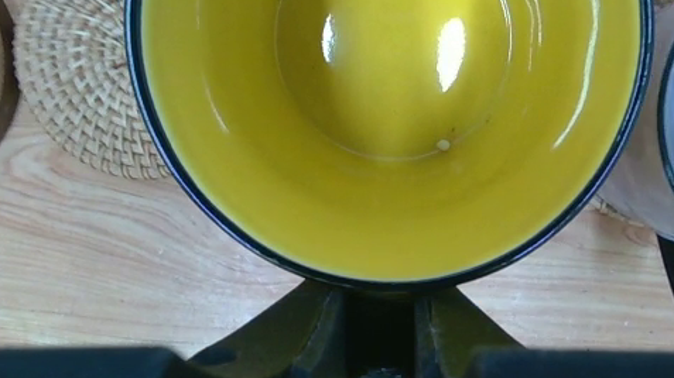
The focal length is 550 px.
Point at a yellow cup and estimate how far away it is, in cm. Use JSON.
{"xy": [390, 45], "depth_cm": 13.1}
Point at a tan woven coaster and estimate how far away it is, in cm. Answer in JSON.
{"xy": [69, 33], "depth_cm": 22.0}
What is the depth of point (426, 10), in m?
0.129
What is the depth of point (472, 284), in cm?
23.9
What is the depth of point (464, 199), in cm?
11.7
